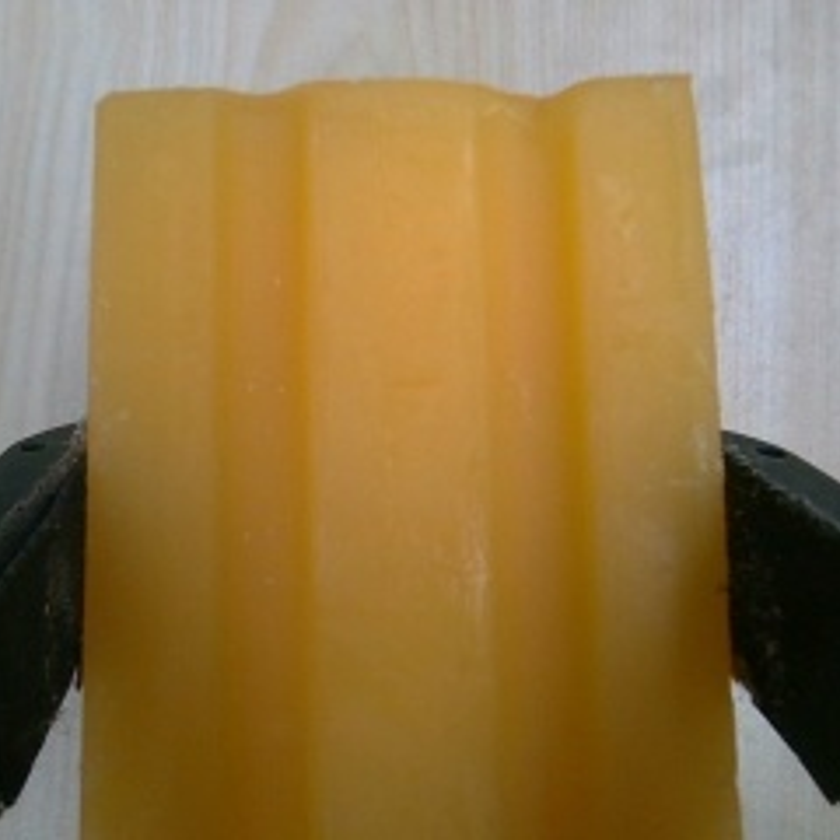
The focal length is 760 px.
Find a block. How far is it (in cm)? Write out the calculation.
Position in the image: (404, 474)
Endpoints: (89, 458), (719, 458)
Span in pixels = 719 - 89 = 630 px
Physical span ≈ 6.1 cm
Distance = focal length · physical span / span in pixels = 760 · 6.1 / 630 = 7.4 cm
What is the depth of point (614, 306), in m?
0.08
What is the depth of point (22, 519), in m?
0.07
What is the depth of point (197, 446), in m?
0.07
